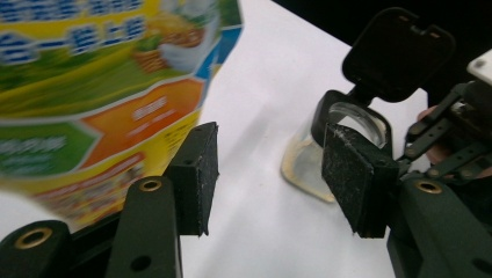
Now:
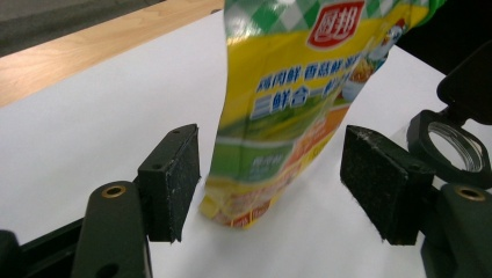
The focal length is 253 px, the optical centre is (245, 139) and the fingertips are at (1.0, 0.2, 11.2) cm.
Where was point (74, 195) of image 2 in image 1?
out of view
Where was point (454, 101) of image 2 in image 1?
[360, 79]
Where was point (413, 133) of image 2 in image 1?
[318, 114]
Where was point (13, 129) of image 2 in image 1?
out of view
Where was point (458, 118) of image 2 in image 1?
[365, 97]
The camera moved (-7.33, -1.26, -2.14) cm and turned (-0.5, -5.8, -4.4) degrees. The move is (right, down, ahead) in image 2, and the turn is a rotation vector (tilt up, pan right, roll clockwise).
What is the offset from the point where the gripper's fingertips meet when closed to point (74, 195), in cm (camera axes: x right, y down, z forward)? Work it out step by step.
Same point in image 1: out of view, so can't triangulate
Estimated depth ≈ 19.5 cm
Right of the camera ≈ -13.4 cm
Down from the camera ≈ 4.4 cm
From the fingertips = (right, down, depth) − fingertips = (-13.4, 4.4, 19.5) − (1.0, 0.2, 11.2) = (-14.4, 4.2, 8.3) cm
Would closing now pinch that exact spot? no
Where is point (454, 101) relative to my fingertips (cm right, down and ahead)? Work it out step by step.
Same point in image 1: (360, 79)
Lens distortion: small
With the camera's turn undone = (360, 79) rotated by (0.5, 5.8, 4.4) degrees = (397, 84)
Disparity in x = 397 − 454 = -57 px
Pixels from centre = 397 − 245 = 152 px
Depth = (focal length × move right − pixels from centre × move ahead) / disparity = (253 × (-7.33) − 152 × (-2.14)) / (-57) = (-1854.49 − (-325.28)) / (-57) = -1529.21 / (-57) = 26.8 cm
Right of the camera ≈ 22.4 cm
Down from the camera ≈ -4.1 cm
From the fingertips = (right, down, depth) − fingertips = (22.4, -4.1, 26.8) − (1.0, 0.2, 11.2) = (21.4, -4.3, 15.6) cm
Would closing now pinch that exact spot? no
